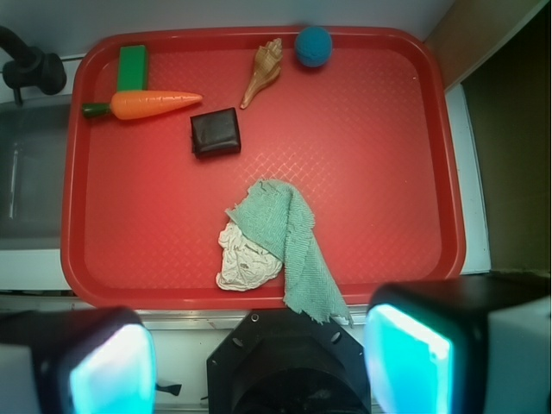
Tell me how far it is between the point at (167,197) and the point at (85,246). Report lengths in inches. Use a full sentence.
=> The actual distance between the point at (167,197) and the point at (85,246) is close to 3.7 inches.
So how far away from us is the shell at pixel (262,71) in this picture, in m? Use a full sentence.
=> Seen from the camera, the shell at pixel (262,71) lies at a depth of 0.292 metres.
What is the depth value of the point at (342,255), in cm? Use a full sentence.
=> From where the picture was taken, the point at (342,255) is about 28.1 centimetres away.
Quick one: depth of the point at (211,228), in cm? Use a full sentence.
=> The distance from the camera to the point at (211,228) is 28.0 centimetres.
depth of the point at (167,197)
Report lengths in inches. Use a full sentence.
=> The camera is separated from the point at (167,197) by 11.1 inches.
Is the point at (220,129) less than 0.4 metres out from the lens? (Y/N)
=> Y
